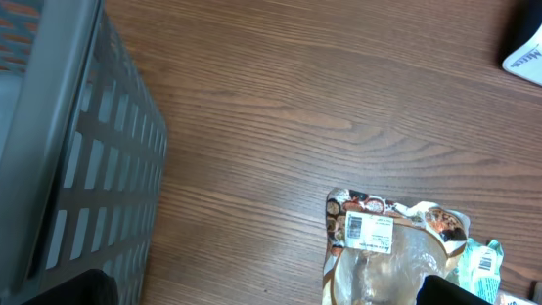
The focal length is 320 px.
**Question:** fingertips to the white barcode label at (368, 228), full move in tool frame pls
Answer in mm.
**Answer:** right 112, down 127, forward 211

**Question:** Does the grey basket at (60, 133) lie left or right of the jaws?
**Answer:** left

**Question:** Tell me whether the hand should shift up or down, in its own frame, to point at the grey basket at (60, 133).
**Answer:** up

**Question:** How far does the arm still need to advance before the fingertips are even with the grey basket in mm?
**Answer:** 25

